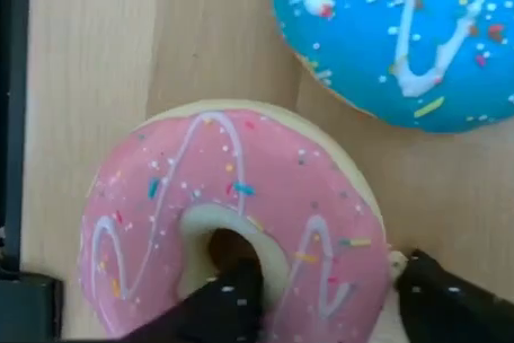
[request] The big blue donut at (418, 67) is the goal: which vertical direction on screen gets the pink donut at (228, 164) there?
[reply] up
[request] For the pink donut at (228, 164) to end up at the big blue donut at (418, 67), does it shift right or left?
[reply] right
